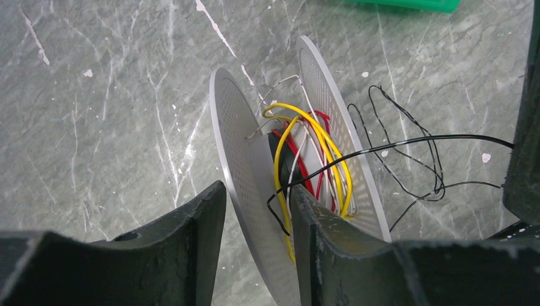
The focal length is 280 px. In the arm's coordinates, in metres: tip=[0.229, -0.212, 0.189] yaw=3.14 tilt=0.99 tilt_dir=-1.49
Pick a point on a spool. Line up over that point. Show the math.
Spool: at (237, 143)
Where the gripper would land: (266, 186)
Gap right in the image ≈ -0.015 m
Gap up in the image ≈ 0.025 m
Image right, in the arm's axes = (cos(yaw), sin(yaw)) = (cos(3.14), sin(3.14)) = (-1.000, 0.002)
Image up, in the arm's axes = (-sin(yaw), cos(yaw)) = (-0.002, -1.000)
Move = gap right × image right + gap up × image up = -0.015 × (-1.000, 0.002) + 0.025 × (-0.002, -1.000) = (0.015, -0.025) m
Goal = tip + move = (0.229, -0.212) + (0.015, -0.025) = (0.244, -0.237) m
Distance to move = √(0.015² + (-0.025)²) = 0.029 m
Lined up to begin with (within 0.02 m)? 0.029 ≥ 0.02, so no
